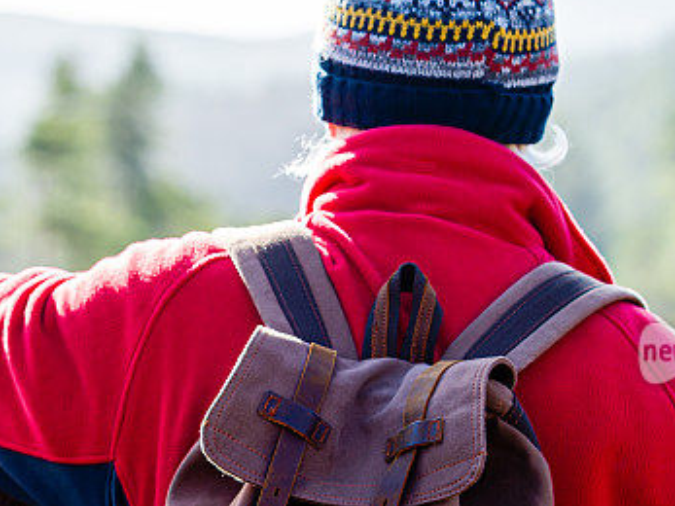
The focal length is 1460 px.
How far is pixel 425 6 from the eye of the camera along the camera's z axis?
5.65 feet

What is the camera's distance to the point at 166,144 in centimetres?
5153

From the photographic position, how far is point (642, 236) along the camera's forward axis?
249 ft

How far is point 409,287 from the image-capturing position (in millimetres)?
1602

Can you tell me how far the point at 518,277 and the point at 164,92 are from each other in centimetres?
5058

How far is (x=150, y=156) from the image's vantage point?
50164 mm

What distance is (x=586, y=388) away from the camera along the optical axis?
1.59 m

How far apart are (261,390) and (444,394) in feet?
0.62

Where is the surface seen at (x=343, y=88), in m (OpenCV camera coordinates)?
(0.01, -0.20, 1.78)

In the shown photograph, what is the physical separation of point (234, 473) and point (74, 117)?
156 ft

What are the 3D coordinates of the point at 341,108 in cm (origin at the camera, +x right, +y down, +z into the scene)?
(0, -18, 179)

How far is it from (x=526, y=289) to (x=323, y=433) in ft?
1.00

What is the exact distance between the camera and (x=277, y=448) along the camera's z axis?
1.48m

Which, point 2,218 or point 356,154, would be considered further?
point 2,218

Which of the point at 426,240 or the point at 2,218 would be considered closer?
the point at 426,240

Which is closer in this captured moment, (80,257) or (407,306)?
(407,306)

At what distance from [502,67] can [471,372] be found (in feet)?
1.44

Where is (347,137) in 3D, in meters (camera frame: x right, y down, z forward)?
(0.01, -0.14, 1.81)

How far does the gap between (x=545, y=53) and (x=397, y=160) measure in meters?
0.25

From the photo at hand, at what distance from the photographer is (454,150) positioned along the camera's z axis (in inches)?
67.4

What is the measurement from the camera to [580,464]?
1.58m
